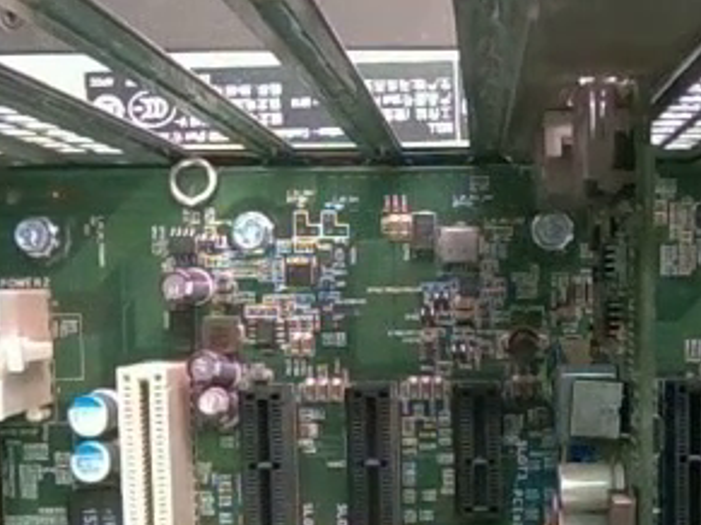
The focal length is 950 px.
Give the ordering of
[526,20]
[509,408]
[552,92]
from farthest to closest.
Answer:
1. [509,408]
2. [552,92]
3. [526,20]

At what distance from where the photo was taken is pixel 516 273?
18.5 cm

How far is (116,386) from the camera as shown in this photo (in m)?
0.20

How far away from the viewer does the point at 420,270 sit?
0.617ft

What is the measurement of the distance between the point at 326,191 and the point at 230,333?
0.110 feet

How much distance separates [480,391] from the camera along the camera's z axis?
182 millimetres

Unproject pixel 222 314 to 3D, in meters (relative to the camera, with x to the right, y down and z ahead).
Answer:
(-0.024, 0.010, 0.193)

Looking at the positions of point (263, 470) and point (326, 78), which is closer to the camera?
point (326, 78)

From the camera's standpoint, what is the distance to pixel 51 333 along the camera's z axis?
196 millimetres

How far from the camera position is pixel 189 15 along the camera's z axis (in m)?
0.10

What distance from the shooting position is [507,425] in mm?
184

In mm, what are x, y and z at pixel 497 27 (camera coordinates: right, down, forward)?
(15, -24, 98)

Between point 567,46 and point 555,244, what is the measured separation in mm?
86

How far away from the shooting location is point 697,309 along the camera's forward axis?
0.18 m

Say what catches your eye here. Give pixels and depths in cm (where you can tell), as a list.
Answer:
- motherboard [350,287]: 19.0 cm
- white sticker [278,97]

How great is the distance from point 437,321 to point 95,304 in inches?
2.63

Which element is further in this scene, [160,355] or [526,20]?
[160,355]

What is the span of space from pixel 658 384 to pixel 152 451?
0.10 meters
